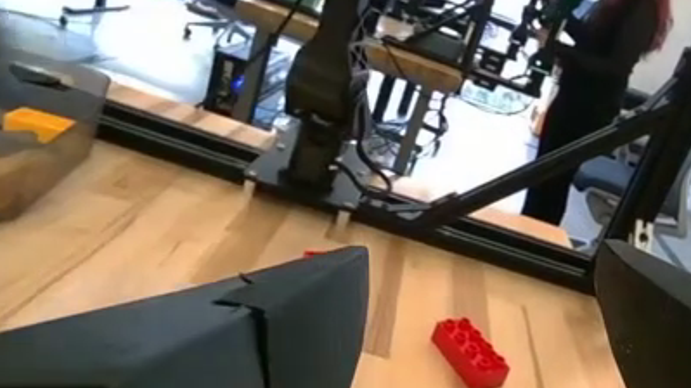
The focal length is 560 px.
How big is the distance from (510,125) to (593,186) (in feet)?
3.958

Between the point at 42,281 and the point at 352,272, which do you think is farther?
the point at 42,281

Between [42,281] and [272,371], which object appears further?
[42,281]

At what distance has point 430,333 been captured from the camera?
0.489 metres

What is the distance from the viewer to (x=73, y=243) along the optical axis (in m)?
0.482

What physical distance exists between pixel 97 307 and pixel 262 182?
240 mm

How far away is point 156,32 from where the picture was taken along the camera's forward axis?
4.165 m

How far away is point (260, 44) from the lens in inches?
76.21

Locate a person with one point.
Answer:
(607,44)

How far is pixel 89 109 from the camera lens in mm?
602

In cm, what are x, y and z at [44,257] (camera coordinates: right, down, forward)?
(-22.2, 4.6, 45.7)

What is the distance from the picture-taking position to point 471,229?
2.193 feet

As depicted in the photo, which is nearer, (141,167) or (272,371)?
(272,371)

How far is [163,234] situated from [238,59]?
215.5cm

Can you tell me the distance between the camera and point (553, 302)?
59.8 cm

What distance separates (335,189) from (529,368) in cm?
28.7

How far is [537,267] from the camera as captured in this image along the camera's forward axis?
2.076ft

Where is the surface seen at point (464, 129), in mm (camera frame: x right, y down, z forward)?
(765, -413, 3493)
